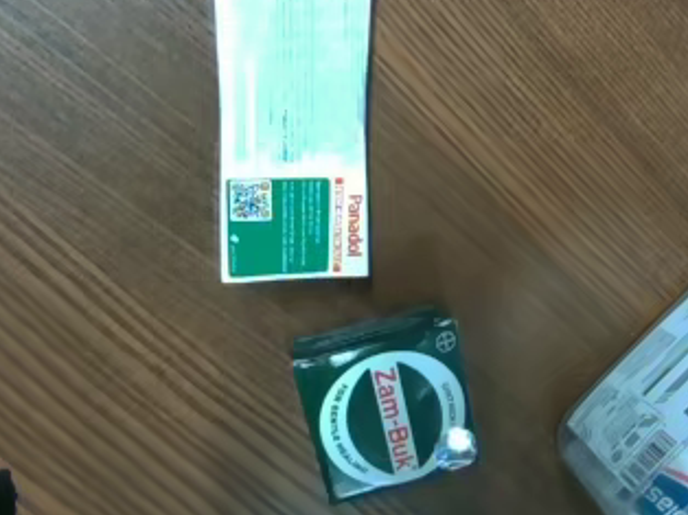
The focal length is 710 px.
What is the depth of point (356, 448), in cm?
26.4
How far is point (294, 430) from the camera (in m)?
0.287
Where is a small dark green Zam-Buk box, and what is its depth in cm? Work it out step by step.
Location: (380, 375)
Opposite edges: (368, 322), (408, 481)
Size in pixels = √((408 − 368)² + (481 − 322)²) = 164 px
Physical size ≈ 6.3 cm
Depth = focal length × physical size / size in pixels = 710 × 6.3 / 164 = 27.3 cm
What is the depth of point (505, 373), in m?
0.298
